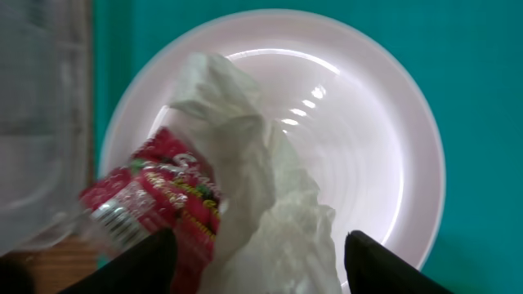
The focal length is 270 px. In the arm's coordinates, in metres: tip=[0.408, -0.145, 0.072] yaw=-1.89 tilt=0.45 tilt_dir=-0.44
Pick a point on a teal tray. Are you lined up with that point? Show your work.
Teal tray: at (453, 39)
Going straight down, the gripper lands at: (254, 199)
Error right in the image ≈ 0.129 m
Error up in the image ≈ 0.105 m
Image right, in the arm's axes = (cos(yaw), sin(yaw)) = (cos(-1.89), sin(-1.89)) = (-0.314, -0.949)
Image up, in the arm's axes = (-sin(yaw), cos(yaw)) = (0.949, -0.314)
Move = error right × image right + error up × image up = 0.129 × (-0.314, -0.949) + 0.105 × (0.949, -0.314) = (0.059, -0.155) m
Goal = tip + move = (0.408, -0.145) + (0.059, -0.155) = (0.467, -0.300) m
Length of the move = √(0.059² + (-0.155)²) = 0.166 m
Lined up (within 0.02 m)? 0.166 ≥ 0.02, so no
